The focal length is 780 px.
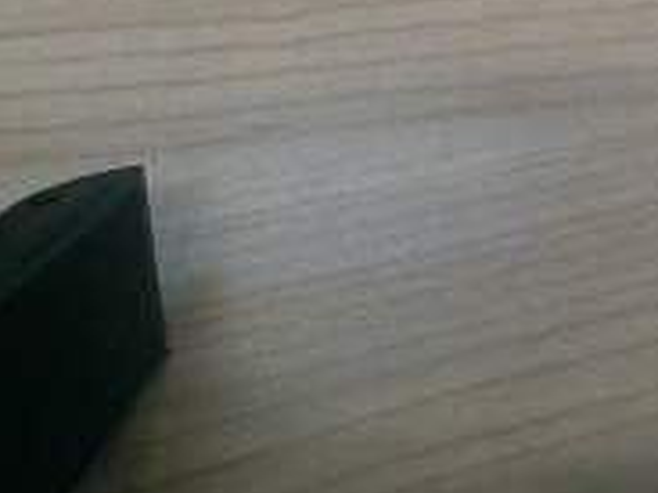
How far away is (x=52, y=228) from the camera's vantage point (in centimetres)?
7.6

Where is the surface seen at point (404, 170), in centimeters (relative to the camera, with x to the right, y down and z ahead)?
(1.1, -1.1, 10.8)

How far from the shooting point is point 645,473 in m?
0.090

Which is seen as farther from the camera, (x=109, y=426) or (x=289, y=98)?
(x=289, y=98)

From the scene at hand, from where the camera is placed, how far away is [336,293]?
0.341 ft

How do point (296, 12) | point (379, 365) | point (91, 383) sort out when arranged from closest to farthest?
point (91, 383), point (379, 365), point (296, 12)

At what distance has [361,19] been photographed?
11.8 centimetres

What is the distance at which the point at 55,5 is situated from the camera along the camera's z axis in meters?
0.127

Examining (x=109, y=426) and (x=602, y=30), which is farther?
(x=602, y=30)

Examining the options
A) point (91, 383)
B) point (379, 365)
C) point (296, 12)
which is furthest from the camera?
point (296, 12)

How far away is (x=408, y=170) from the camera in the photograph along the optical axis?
10.8 cm

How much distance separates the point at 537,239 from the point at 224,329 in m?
0.042

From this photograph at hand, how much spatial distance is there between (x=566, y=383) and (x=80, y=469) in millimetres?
54

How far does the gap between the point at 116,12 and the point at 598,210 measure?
79 mm

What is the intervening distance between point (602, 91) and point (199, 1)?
63mm

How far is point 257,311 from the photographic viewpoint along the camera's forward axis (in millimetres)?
105

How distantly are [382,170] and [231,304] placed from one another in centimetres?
2.7

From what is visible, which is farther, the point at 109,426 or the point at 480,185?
the point at 480,185

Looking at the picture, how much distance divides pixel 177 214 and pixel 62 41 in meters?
0.035

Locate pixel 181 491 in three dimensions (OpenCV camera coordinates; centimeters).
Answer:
(-1.7, 2.8, 9.9)

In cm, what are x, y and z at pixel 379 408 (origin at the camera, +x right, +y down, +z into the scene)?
(0.7, 2.0, 9.8)

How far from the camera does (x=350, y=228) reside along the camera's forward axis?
4.20 inches

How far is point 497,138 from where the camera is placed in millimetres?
108
